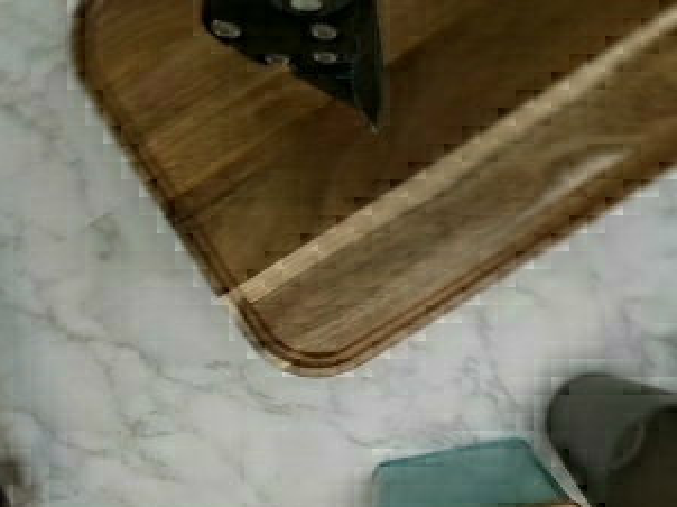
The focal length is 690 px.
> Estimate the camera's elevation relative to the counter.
48.6 centimeters
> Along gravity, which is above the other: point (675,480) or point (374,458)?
Point (675,480)
